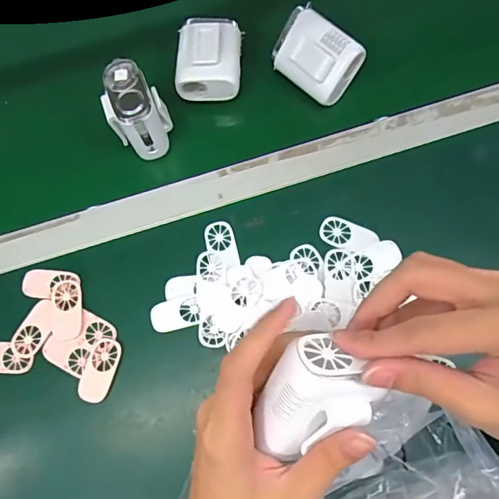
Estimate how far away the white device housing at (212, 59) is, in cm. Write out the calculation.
Endpoints: (208, 18), (208, 101)
Actual size ≈ 9.0 cm
Apparent size = 101 - 18 = 83 px
Focal length ≈ 460 px
Depth = focal length · actual size / apparent size = 460 · 9.0 / 83 = 49.9 cm
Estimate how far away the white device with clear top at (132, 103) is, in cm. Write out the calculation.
Endpoints: (103, 70), (166, 153)
Actual size ≈ 10.6 cm
Apparent size = √((166 - 103)² + (153 - 70)²) = 104 px
Depth = focal length · actual size / apparent size = 460 · 10.6 / 104 = 46.9 cm
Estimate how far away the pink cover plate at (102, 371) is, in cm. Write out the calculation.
Endpoints: (112, 339), (87, 402)
Actual size ≈ 6.4 cm
Apparent size = √((112 - 87)² + (402 - 339)²) = 68 px
Depth = focal length · actual size / apparent size = 460 · 6.4 / 68 = 43.3 cm
